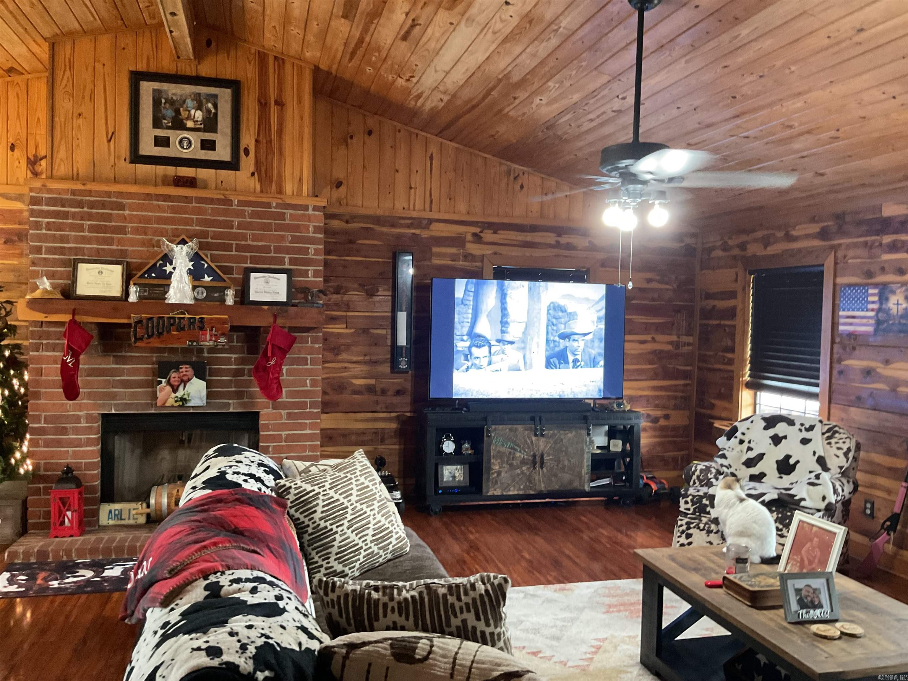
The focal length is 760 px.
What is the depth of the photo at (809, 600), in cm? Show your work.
Edges: (783, 597), (837, 597)
True size: about 19.8 cm
Size in pixels = 837 - 783 = 54 px
Depth = focal length * true size / size in pixels = 760 * 19.8 / 54 = 278.7 cm
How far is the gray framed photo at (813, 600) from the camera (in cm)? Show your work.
Edges: (783, 597), (837, 597)
True size: about 19.9 cm
Size in pixels = 837 - 783 = 54 px
Depth = focal length * true size / size in pixels = 760 * 19.9 / 54 = 280.1 cm
